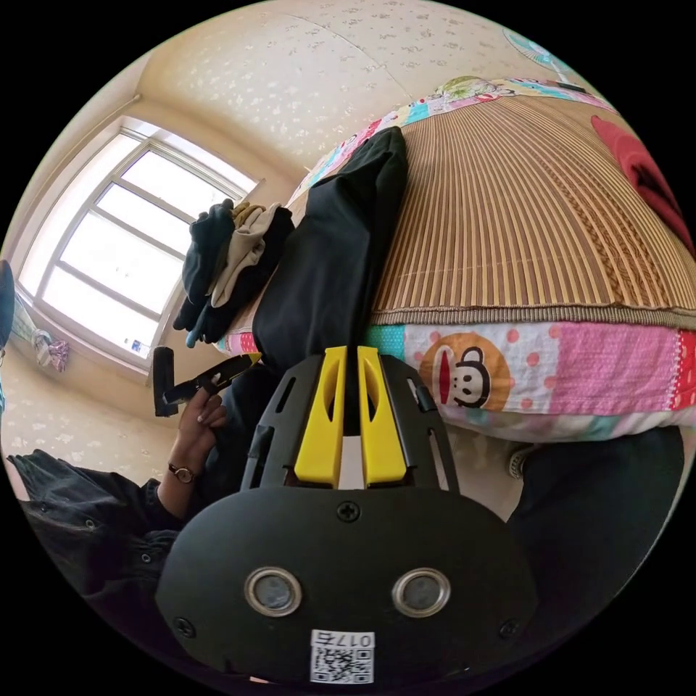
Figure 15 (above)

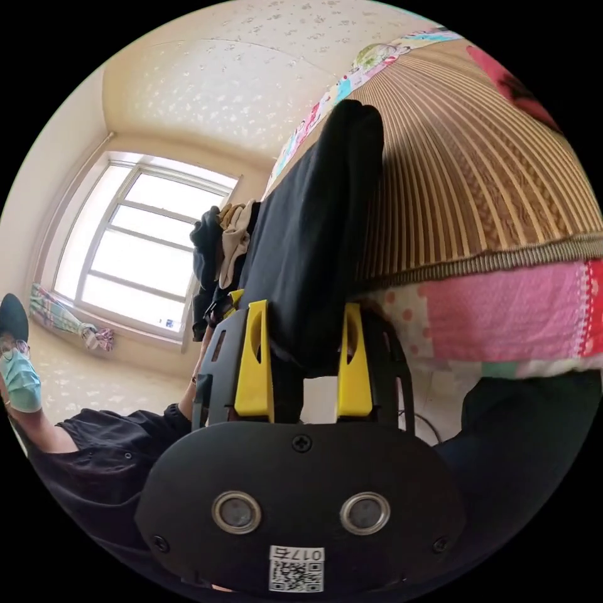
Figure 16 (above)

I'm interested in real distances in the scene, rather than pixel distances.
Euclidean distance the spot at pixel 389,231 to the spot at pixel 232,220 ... 67.5 cm
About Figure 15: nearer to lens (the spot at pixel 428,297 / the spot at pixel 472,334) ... The spot at pixel 472,334
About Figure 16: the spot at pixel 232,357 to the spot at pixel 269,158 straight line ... 228.2 cm
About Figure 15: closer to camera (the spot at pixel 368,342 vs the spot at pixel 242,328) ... The spot at pixel 368,342
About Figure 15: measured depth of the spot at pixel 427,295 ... 16.5 cm
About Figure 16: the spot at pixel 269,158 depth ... 155.4 cm
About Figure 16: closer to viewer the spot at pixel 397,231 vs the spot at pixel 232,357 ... The spot at pixel 232,357
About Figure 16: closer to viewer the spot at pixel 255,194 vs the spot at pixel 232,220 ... The spot at pixel 232,220
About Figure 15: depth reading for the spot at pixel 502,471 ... 49.0 cm
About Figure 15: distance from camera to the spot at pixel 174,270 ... 118.4 cm
